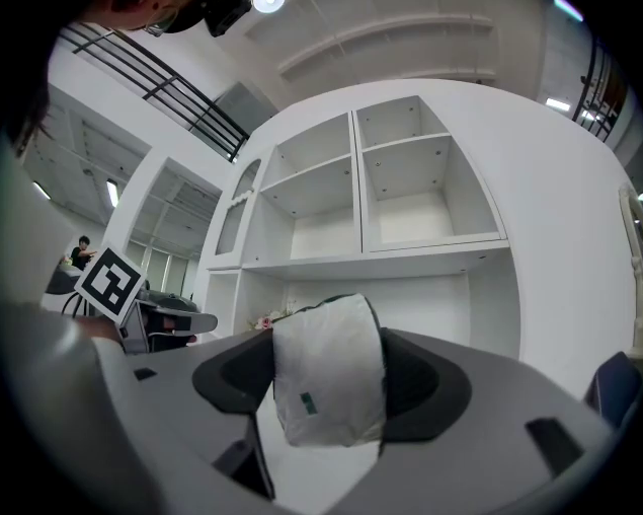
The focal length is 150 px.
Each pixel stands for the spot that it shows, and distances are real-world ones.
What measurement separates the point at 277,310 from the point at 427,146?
30.44 inches

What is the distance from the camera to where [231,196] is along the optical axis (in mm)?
710

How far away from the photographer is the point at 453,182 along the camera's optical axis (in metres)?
0.341

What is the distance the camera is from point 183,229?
3070 mm

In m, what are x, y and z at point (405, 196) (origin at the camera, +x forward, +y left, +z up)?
(0.523, -0.325, 0.238)

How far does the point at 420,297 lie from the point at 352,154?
1.573ft

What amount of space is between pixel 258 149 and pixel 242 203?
4.454 ft

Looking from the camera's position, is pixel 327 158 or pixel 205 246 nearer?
pixel 327 158

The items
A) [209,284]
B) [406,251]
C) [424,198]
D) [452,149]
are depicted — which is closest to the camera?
[406,251]

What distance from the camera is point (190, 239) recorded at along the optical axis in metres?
3.625

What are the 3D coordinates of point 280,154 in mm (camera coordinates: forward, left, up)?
(694, 213, 533)

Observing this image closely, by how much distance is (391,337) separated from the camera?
7.1 centimetres

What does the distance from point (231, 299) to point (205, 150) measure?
77.87 inches

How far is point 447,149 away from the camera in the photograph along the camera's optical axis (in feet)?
0.984

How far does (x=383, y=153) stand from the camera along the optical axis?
14.51 inches

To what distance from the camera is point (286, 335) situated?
0.082 metres

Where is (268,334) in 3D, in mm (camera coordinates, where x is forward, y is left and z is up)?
(84, 32, -46)

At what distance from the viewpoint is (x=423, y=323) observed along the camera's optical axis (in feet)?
1.279

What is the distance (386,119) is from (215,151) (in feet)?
6.970

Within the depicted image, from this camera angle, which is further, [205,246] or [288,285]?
[205,246]

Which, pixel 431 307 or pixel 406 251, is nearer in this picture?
pixel 406 251

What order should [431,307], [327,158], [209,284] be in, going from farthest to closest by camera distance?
[327,158] → [209,284] → [431,307]

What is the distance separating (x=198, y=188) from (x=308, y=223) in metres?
1.888
